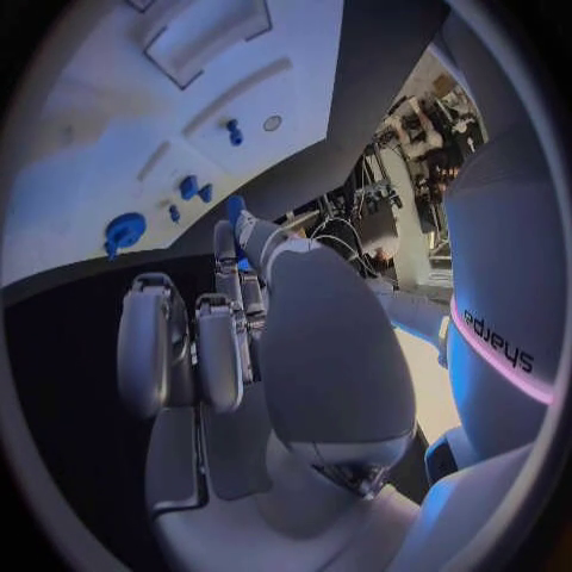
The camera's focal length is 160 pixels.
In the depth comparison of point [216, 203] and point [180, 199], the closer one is point [180, 199].
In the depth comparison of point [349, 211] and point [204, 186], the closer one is point [204, 186].
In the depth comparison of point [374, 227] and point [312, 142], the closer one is point [312, 142].
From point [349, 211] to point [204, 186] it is 68.4 cm.
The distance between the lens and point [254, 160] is 21.3 cm.
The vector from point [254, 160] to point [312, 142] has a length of 10.8 cm.
